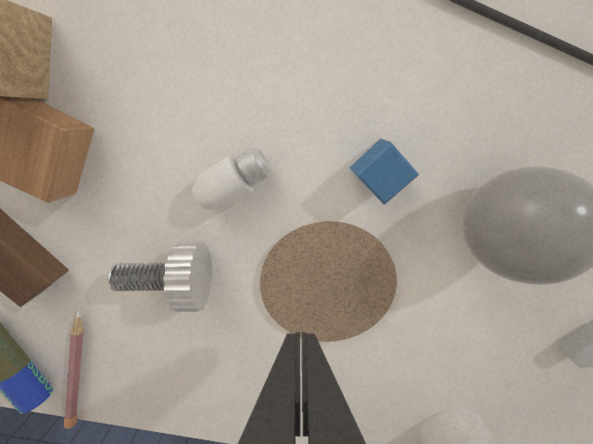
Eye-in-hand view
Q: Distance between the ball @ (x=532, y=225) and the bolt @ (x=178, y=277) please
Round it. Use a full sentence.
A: The estimated distance from the bolt @ (x=178, y=277) to the ball @ (x=532, y=225) is 0.16 m.
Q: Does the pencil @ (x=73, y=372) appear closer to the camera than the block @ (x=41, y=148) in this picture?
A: no
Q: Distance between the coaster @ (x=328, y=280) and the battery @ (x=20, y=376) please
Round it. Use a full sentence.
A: The Euclidean distance from the coaster @ (x=328, y=280) to the battery @ (x=20, y=376) measures 0.22 m.
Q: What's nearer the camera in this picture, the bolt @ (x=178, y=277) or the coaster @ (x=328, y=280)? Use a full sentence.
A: Checking the bolt @ (x=178, y=277) against the coaster @ (x=328, y=280), the one with less depth is the bolt.
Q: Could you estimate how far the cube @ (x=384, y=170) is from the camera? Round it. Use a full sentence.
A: The camera sees the cube @ (x=384, y=170) at a depth of 0.14 m.
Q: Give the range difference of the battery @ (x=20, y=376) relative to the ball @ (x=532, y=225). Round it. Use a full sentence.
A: The distance from the camera to the battery @ (x=20, y=376) exceeds that to the ball @ (x=532, y=225) by 0.08 m.
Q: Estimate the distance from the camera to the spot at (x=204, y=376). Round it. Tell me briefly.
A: The spot at (x=204, y=376) is at a depth of 0.22 m.
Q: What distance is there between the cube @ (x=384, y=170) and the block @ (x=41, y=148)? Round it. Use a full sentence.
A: A string stretched from the cube @ (x=384, y=170) to the block @ (x=41, y=148) would measure 0.16 m.
